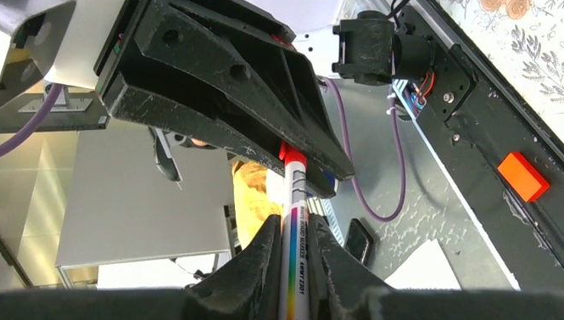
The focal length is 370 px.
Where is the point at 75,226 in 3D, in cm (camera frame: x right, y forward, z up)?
(-124.1, 224.3, -40.0)

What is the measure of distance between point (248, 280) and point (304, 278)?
4.1cm

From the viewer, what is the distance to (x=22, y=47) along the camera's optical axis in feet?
0.434

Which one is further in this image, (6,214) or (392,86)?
(6,214)

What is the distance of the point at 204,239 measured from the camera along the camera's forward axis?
236.4 centimetres

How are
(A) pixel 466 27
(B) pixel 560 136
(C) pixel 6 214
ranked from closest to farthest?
(B) pixel 560 136 < (A) pixel 466 27 < (C) pixel 6 214

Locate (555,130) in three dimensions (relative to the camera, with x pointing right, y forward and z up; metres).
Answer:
(0.276, 0.355, 0.030)

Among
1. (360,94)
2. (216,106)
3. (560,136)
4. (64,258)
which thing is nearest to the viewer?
(216,106)

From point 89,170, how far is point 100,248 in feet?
1.670

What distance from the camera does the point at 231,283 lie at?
0.073 metres

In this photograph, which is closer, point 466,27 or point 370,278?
point 370,278

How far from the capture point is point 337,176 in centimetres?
19.6

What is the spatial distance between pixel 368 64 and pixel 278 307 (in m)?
0.400

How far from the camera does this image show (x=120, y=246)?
2251mm

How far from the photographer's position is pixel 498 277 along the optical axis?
0.417m

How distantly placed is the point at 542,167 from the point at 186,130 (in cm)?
36.8

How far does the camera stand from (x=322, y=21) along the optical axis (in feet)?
2.650

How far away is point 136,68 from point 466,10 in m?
0.446

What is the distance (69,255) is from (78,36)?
94.61 inches

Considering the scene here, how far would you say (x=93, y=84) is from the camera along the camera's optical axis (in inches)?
7.22

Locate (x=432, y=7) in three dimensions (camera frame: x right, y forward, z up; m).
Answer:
(0.217, 0.522, 0.220)

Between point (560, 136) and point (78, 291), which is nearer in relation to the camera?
point (78, 291)

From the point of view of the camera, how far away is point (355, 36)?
45.7cm
